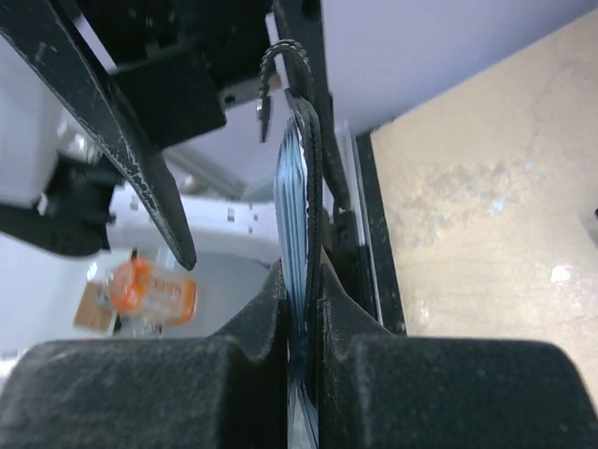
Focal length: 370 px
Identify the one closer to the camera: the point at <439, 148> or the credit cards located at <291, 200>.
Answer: Closer: the credit cards located at <291, 200>
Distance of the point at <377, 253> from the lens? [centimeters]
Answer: Roughly 54.2 centimeters from the viewpoint.
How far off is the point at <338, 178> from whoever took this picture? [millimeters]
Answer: Estimated at 160 millimeters.
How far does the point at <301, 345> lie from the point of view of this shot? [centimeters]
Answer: I'd estimate 10.0 centimeters.
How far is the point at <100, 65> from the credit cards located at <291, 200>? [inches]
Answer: It comes to 4.1 inches.
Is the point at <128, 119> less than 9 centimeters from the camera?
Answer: no
